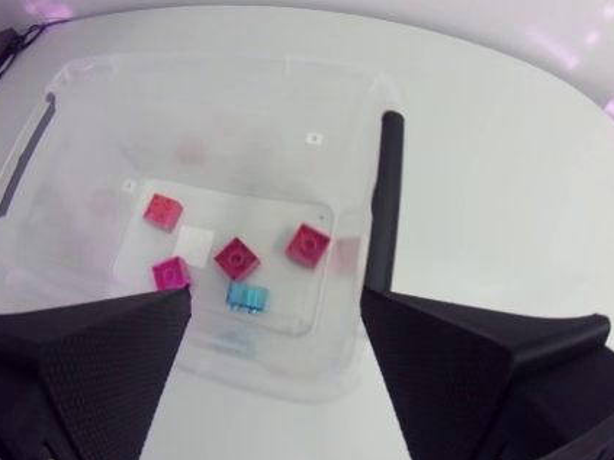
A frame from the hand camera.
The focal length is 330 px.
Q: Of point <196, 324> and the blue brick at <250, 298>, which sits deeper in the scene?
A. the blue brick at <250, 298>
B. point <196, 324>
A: B.
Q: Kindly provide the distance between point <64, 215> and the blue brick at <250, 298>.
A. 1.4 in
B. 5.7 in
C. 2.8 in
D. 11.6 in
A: D.
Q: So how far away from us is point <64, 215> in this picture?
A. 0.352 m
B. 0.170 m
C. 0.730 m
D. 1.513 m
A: A.
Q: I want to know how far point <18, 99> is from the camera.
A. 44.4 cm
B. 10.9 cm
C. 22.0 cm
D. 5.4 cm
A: A.
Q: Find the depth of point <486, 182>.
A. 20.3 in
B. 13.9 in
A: B.
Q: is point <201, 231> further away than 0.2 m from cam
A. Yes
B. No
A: A.
